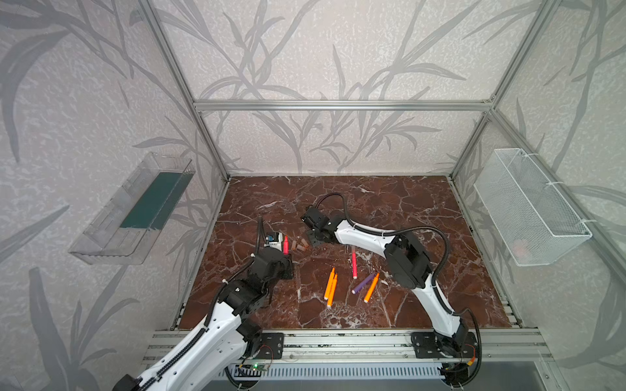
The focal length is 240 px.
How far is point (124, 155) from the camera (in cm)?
66.8
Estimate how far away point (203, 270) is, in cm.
91.5
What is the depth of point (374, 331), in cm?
78.5
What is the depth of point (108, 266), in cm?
62.6
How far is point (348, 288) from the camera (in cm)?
87.4
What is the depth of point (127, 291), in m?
0.685
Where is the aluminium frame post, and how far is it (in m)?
(189, 95), 0.915 m
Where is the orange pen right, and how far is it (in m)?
(369, 294), 0.851 m
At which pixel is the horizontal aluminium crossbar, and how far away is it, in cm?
(199, 105), 95.5 cm
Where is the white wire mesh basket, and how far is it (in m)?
(532, 230), 0.784 m
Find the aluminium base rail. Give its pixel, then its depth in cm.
(267, 346), 74.6 cm
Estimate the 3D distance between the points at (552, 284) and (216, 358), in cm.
97.3
